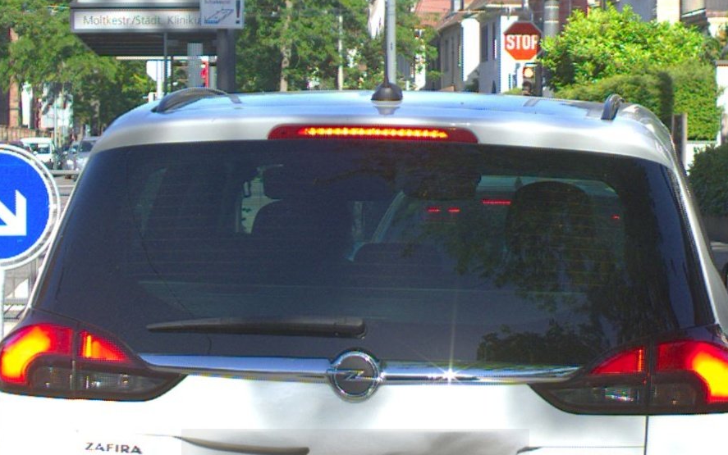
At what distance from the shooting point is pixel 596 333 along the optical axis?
19.1 feet

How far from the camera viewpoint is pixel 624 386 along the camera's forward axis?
19.0ft

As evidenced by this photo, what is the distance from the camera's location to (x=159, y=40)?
117 ft

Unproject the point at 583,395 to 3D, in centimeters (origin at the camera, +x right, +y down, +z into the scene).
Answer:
(45, 34, 577)

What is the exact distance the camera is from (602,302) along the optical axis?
577cm

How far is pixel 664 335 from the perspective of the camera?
5795 millimetres

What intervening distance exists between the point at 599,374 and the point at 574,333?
0.54 feet

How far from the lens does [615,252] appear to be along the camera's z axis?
590 centimetres

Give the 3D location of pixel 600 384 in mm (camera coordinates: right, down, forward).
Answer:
(480, 318, 5713)

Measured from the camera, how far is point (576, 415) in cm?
585

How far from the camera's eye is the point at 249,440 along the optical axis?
19.1 feet

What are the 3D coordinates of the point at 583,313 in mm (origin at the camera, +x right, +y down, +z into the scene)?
(453, 175, 5790)

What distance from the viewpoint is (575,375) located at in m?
5.85
